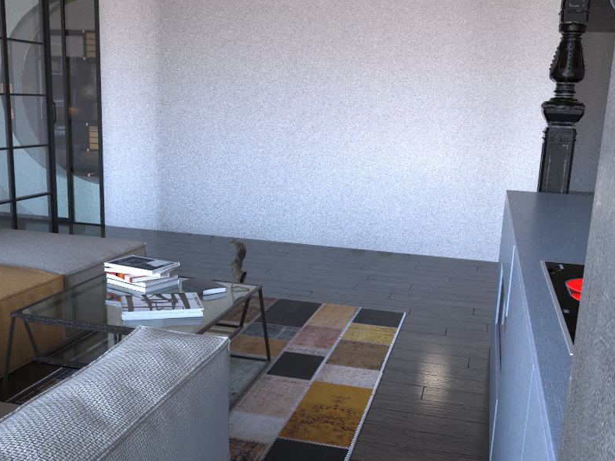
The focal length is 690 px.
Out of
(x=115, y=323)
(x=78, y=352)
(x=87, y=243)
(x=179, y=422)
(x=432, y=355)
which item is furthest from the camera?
(x=87, y=243)

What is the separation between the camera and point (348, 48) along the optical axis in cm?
571

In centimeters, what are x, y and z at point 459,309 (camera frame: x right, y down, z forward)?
(96, 50, 431)

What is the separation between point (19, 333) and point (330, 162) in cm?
338

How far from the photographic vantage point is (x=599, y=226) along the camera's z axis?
61 cm

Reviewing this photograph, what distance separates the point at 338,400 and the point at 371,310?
1337 millimetres

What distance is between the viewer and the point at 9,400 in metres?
2.72

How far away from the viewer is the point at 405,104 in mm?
5676

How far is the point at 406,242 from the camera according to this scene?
19.2 ft

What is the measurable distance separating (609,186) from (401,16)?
529cm

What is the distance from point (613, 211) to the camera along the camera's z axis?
0.55 metres

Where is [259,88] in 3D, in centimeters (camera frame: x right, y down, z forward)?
(-41, -122, 597)

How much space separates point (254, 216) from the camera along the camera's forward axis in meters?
6.17

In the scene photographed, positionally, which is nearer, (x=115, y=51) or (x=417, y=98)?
(x=417, y=98)

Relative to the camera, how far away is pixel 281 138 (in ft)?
19.7

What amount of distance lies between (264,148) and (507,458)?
4.72 meters

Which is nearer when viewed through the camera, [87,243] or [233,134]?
[87,243]

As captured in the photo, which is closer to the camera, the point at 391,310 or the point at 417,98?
the point at 391,310

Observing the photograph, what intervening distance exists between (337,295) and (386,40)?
2.28 m

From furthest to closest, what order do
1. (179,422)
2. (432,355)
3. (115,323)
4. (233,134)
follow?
1. (233,134)
2. (432,355)
3. (115,323)
4. (179,422)

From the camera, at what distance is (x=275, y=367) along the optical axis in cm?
324

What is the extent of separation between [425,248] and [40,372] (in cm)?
355

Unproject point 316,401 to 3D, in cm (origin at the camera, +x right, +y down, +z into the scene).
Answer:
(4, 72, 288)
